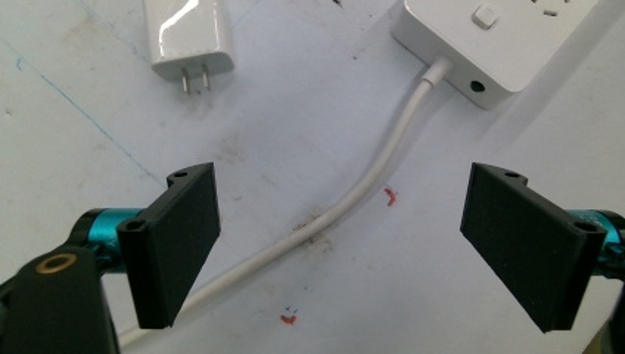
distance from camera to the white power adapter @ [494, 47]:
181 millimeters
